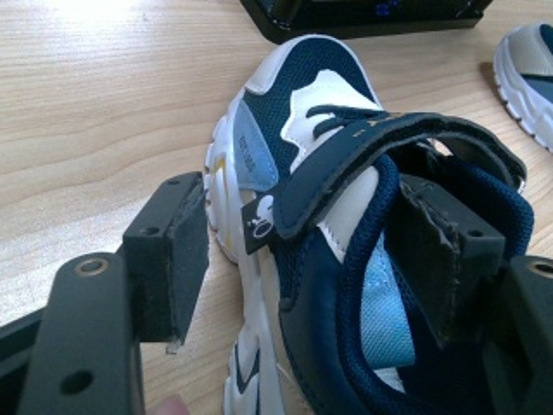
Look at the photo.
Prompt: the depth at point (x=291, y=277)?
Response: Its depth is about 0.094 m.

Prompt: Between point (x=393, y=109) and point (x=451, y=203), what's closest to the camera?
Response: Point (x=451, y=203) is in front.

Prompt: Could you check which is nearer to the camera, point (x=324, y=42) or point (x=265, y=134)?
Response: Point (x=265, y=134) is closest.

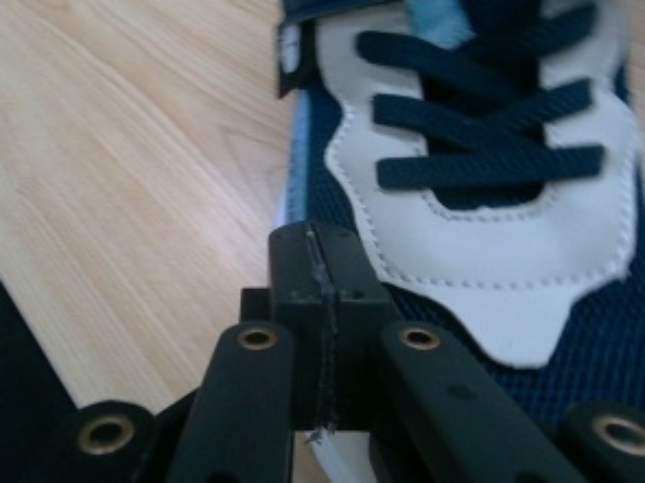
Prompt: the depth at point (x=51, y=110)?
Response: Its depth is about 0.204 m.

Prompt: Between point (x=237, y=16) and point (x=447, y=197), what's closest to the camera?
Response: Point (x=447, y=197) is in front.

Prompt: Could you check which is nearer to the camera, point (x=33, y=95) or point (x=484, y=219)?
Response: Point (x=484, y=219) is closest.

